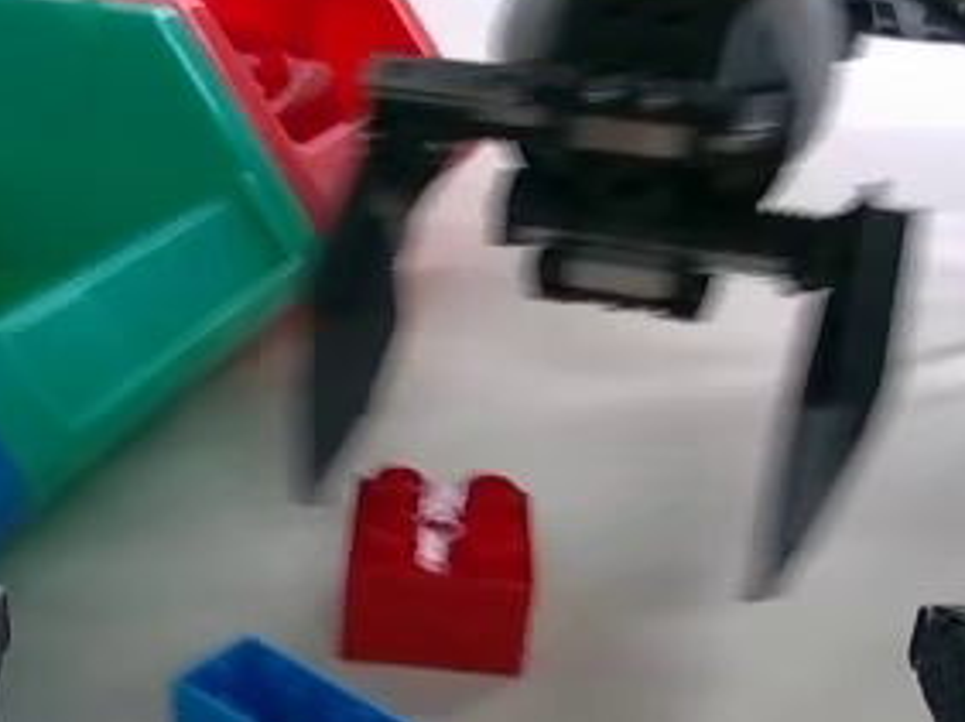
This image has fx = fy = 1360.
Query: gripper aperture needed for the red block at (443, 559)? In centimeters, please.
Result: 2.8
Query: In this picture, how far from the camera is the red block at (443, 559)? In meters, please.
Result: 0.216
